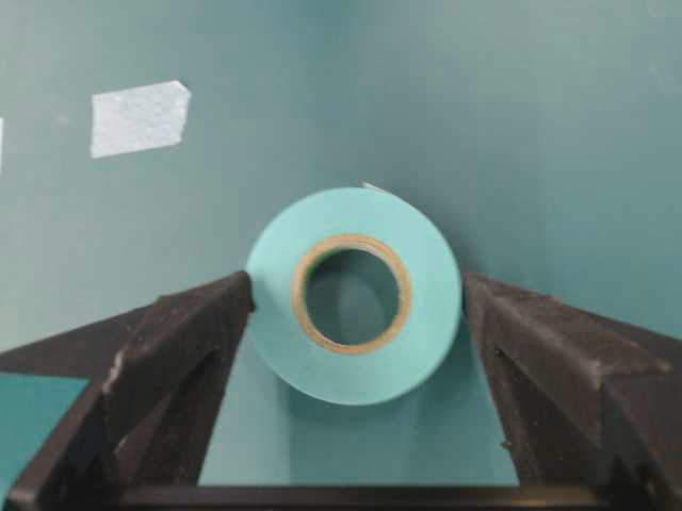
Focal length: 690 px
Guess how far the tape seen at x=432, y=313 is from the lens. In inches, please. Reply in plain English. Approximately 6.6 inches.
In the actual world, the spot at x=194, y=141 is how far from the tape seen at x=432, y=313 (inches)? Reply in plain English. approx 3.1 inches
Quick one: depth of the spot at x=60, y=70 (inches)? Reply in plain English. Approximately 7.5 inches.
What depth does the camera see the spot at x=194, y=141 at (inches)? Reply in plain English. It's roughly 7.4 inches from the lens.
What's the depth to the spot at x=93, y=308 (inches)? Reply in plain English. 7.2 inches.
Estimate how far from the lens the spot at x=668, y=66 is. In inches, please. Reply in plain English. The spot at x=668, y=66 sits about 7.3 inches away.
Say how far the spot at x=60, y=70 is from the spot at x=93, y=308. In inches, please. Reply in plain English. Estimated: 2.6 inches.
